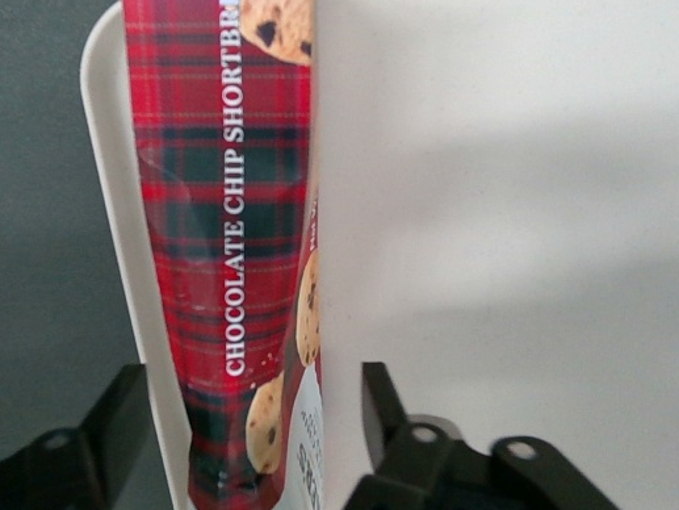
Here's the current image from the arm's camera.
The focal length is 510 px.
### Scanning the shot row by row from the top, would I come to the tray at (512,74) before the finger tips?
Yes

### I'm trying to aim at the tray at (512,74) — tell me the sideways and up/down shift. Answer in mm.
Right by 95 millimeters / up by 98 millimeters

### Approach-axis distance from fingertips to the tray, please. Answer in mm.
About 39 millimeters

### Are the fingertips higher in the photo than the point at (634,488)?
Yes

